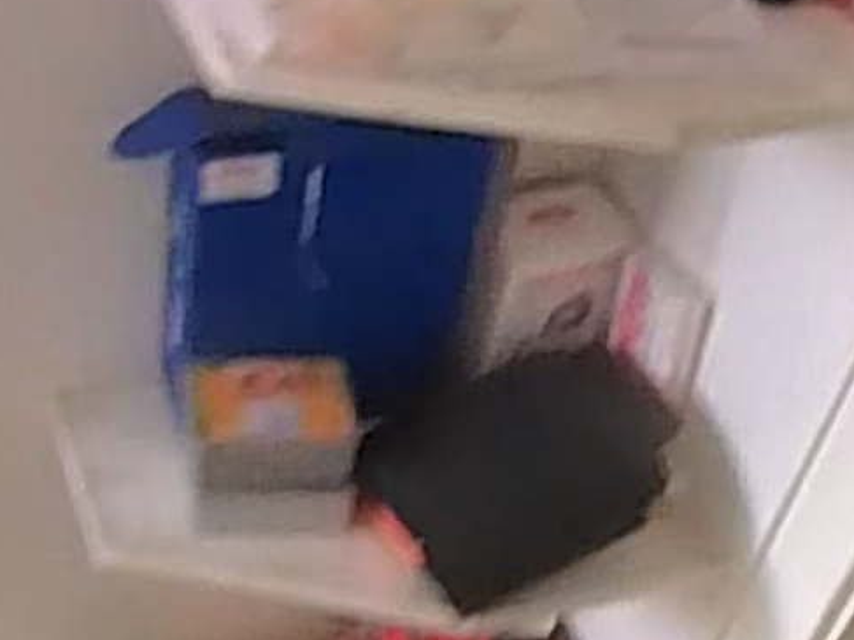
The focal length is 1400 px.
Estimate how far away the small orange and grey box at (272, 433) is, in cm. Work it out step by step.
Edges: (187, 425), (359, 425)
Actual size ~ 12.4 cm
Size in pixels = 359 - 187 = 172 px
Distance = focal length * actual size / size in pixels = 1400 * 12.4 / 172 = 100.9 cm
